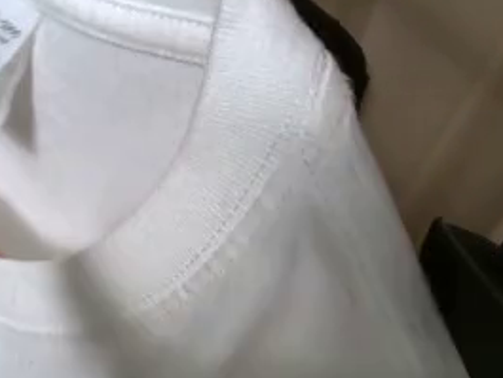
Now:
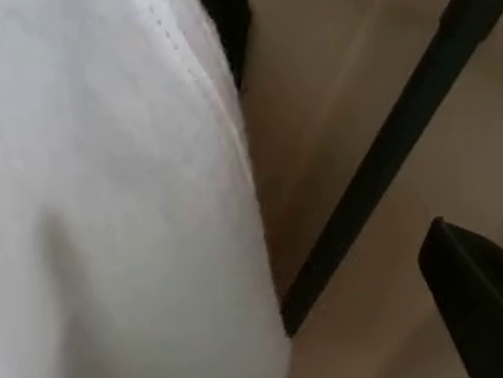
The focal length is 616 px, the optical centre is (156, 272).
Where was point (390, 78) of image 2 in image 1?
[501, 146]
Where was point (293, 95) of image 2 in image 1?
[394, 154]
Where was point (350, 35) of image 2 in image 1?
[461, 100]
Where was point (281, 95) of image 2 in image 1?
[382, 153]
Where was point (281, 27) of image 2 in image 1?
[389, 87]
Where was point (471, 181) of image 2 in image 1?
out of view
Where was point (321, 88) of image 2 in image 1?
[425, 149]
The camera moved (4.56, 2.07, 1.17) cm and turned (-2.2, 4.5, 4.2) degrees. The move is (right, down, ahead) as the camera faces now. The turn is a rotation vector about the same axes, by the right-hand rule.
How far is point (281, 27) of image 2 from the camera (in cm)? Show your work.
Same point in image 1: (389, 87)
Lens distortion: small
With the camera's turn undone = (389, 87) rotated by (2.2, -4.5, -4.2) degrees = (323, 51)
Disparity in x = 323 − 281 = 42 px
Pixels from centre = 323 − 156 = 167 px
Depth = (focal length × move right − pixels from centre × move ahead) / disparity = (616 × 4.56 − 167 × 1.17) / 42 = (2808.96 − 195.39) / 42 = 2613.57 / 42 = 62.2 cm
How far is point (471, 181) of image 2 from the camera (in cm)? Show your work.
Same point in image 1: out of view, so can't triangulate
Estimated depth ≈ 56.1 cm
